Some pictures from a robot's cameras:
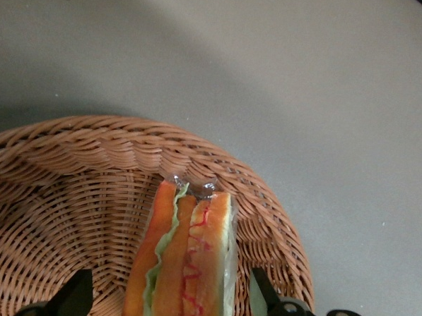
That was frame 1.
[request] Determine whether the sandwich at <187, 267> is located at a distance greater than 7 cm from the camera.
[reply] Yes
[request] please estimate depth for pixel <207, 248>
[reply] 15 cm
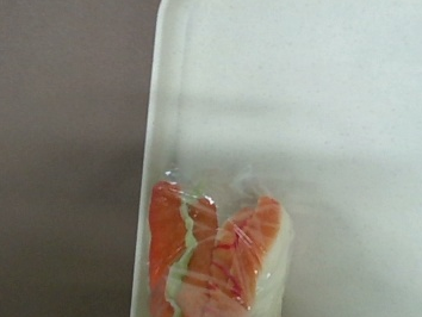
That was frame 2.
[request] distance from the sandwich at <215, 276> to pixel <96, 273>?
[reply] 13 cm
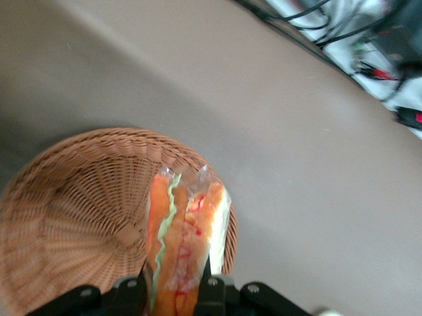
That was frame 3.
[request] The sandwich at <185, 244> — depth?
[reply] 13 cm
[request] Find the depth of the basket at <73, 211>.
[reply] 33 cm
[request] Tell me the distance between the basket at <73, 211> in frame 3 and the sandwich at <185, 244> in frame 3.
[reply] 26 cm
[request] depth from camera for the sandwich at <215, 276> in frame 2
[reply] 14 cm
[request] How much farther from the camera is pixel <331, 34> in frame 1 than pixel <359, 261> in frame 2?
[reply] 5 cm
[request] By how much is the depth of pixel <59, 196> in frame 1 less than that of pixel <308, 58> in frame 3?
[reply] 23 cm
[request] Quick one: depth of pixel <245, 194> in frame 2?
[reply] 23 cm
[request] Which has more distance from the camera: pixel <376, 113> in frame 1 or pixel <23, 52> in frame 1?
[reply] Pixel <376, 113> in frame 1
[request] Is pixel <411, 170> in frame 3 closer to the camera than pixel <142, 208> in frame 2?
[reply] No
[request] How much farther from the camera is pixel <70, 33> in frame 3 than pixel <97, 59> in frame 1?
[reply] 12 cm
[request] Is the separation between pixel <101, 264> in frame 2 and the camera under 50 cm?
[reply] Yes
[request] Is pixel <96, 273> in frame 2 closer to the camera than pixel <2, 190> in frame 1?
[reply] No
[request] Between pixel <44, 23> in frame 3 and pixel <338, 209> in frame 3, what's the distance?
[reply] 53 cm
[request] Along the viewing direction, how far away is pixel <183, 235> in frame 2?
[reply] 16 cm
